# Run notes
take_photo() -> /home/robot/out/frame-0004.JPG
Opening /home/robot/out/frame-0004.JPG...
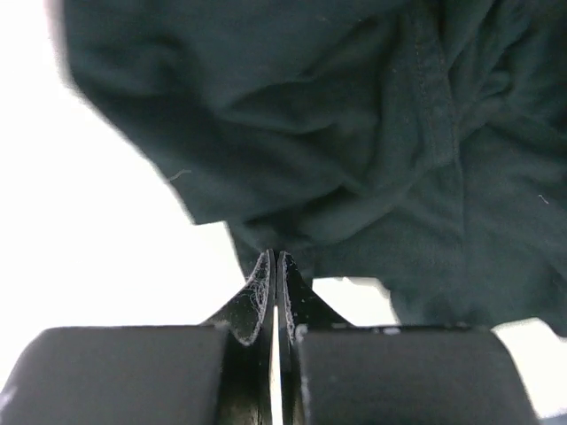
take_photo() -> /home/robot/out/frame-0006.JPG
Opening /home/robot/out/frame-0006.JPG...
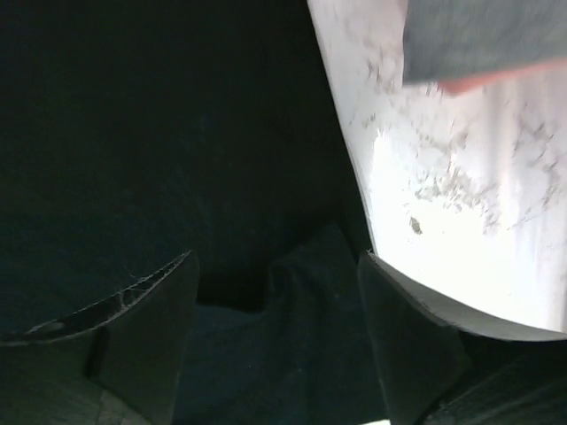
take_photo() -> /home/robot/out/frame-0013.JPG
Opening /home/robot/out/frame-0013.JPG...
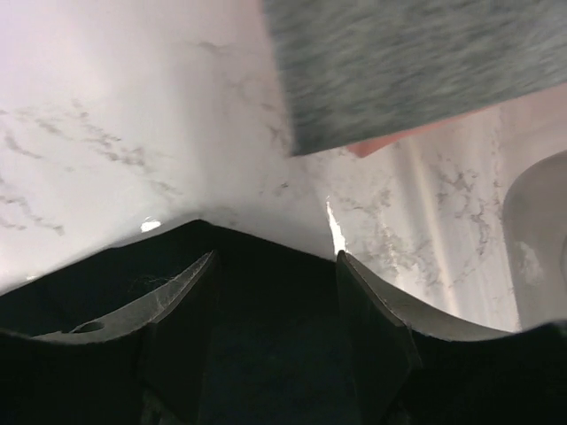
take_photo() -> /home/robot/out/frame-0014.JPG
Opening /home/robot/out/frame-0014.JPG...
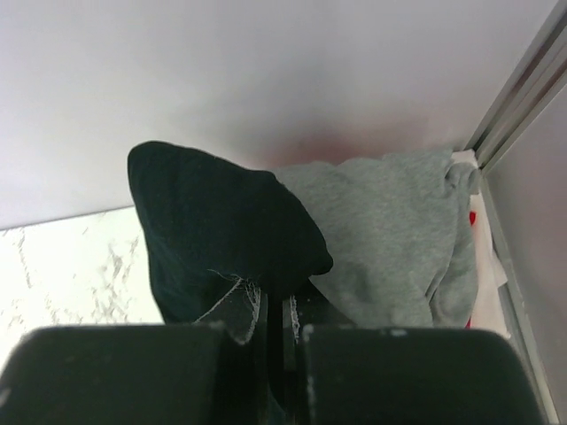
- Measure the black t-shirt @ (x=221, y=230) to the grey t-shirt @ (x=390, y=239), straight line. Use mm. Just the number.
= 194
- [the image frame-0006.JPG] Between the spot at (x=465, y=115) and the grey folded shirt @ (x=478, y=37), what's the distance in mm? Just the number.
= 89
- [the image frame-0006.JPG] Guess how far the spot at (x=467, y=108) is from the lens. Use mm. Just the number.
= 168
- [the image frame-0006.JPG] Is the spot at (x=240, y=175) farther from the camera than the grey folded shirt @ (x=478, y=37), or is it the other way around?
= spot at (x=240, y=175)
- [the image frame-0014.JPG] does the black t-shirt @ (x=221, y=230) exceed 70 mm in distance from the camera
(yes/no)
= yes
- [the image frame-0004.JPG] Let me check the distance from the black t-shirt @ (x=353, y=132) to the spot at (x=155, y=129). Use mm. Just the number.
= 85
